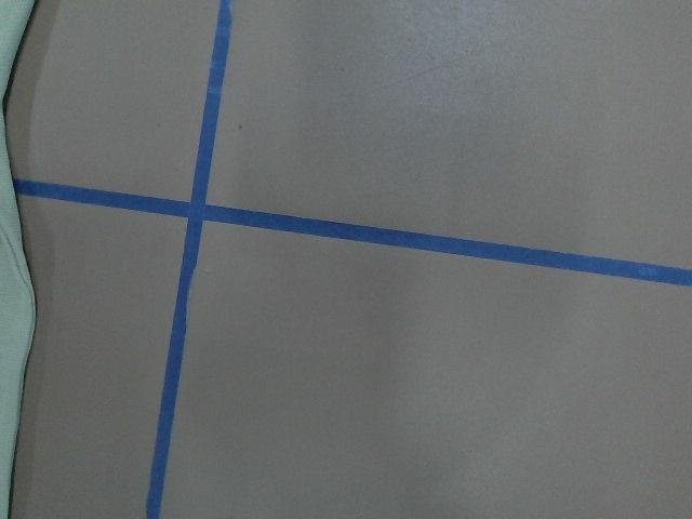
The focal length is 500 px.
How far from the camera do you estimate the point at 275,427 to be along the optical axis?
319 mm

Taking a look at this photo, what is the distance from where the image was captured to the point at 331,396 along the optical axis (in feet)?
1.039

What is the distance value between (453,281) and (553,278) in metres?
0.060

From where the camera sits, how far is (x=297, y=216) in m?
0.319

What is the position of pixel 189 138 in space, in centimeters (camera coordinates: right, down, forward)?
(-10.2, -7.7, 32.5)

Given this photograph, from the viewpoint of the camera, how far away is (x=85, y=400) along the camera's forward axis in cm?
32.8

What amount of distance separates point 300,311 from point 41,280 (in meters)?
0.174

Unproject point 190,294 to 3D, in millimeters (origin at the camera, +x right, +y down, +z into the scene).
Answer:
(-101, 24, 324)

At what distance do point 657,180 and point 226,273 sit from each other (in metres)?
0.273

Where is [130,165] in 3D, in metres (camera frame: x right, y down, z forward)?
(-0.142, -0.060, 0.327)

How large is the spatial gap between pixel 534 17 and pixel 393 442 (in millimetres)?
279

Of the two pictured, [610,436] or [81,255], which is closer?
[610,436]

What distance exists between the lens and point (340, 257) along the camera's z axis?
12.48 inches

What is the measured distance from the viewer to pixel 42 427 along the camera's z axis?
330 mm

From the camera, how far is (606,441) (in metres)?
0.305

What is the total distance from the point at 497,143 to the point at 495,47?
6.0 cm

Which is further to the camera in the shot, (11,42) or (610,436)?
(11,42)

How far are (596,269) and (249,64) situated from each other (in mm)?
253

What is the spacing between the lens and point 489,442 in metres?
0.310

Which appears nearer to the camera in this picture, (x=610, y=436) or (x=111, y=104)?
(x=610, y=436)

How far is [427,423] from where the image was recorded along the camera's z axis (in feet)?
1.025
